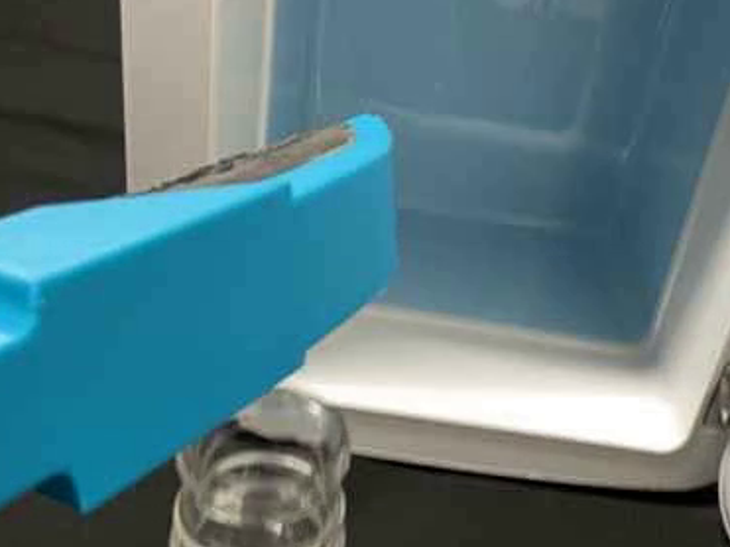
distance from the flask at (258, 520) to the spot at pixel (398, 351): 23 centimetres
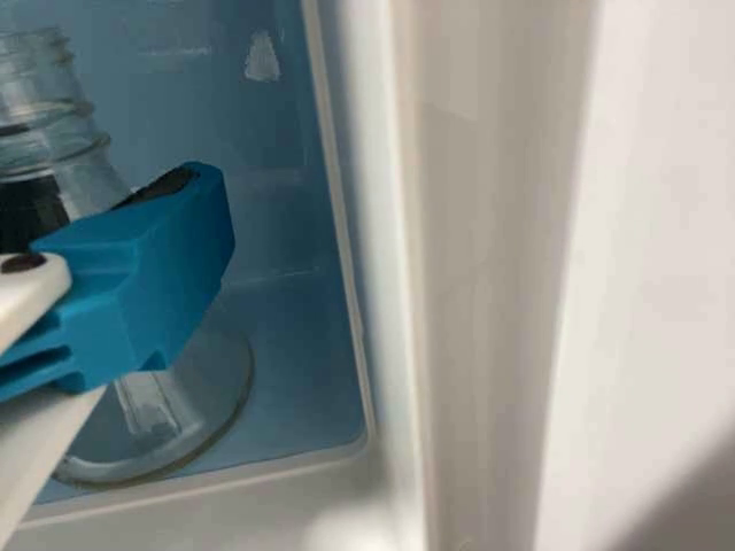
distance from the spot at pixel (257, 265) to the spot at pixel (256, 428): 11 centimetres
